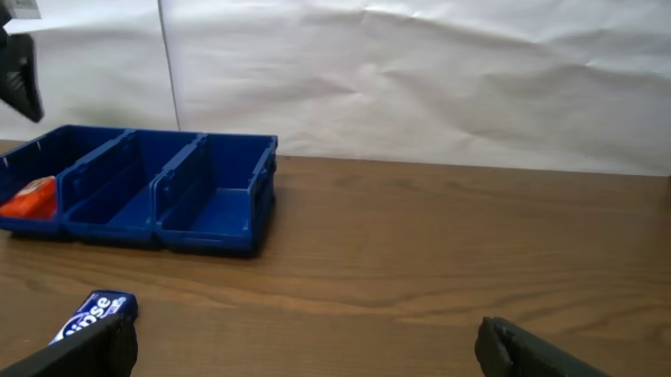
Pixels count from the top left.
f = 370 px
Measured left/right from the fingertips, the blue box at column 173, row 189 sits 5.8 in left.
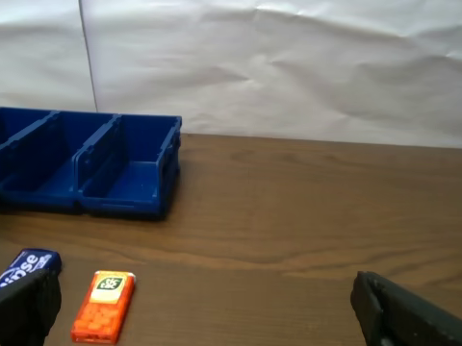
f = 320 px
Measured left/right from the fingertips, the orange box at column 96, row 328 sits 3.6 in left.
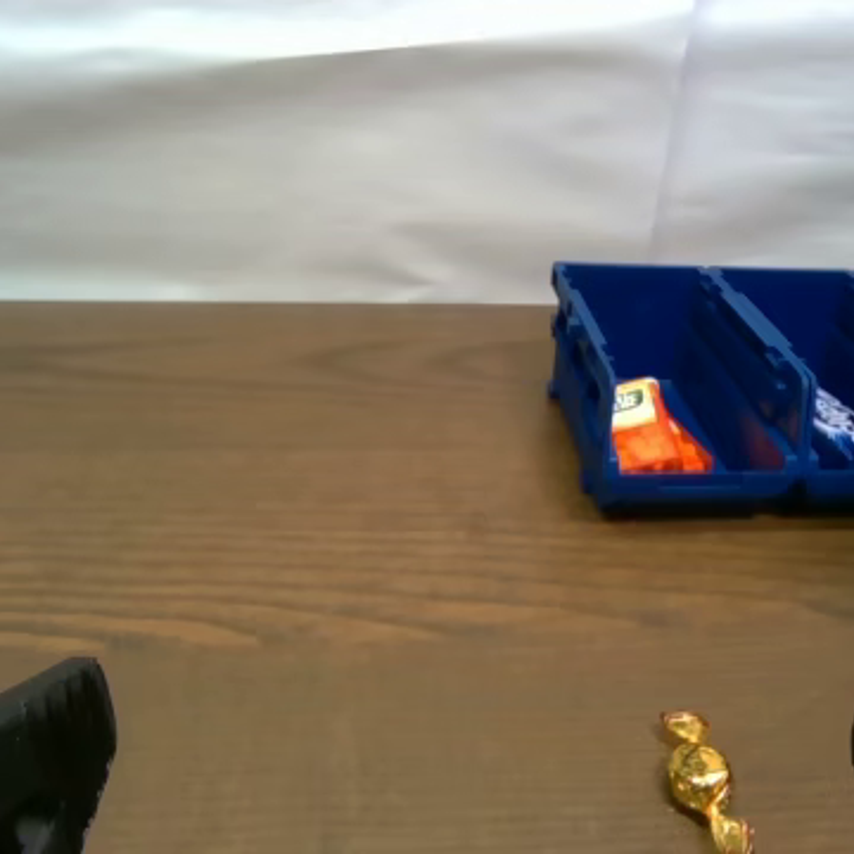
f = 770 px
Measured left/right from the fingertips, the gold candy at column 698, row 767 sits 2.8 in right.
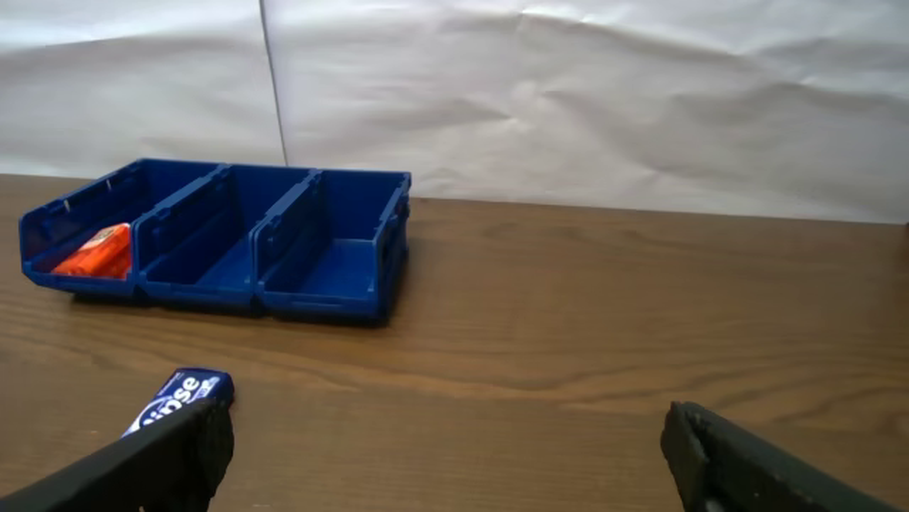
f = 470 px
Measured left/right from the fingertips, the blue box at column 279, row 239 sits 5.8 in left.
